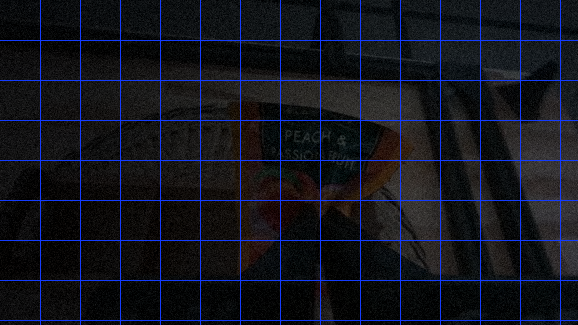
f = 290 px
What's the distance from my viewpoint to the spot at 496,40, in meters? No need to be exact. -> About 1.8 m
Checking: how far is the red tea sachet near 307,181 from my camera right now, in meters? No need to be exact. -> About 0.1 m
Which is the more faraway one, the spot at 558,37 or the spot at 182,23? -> The spot at 558,37
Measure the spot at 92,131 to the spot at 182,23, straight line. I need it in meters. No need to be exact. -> About 1.5 m
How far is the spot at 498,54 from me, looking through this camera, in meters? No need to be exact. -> About 1.7 m
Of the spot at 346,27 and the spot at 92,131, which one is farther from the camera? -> The spot at 346,27
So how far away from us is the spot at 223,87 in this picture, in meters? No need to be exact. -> About 0.3 m
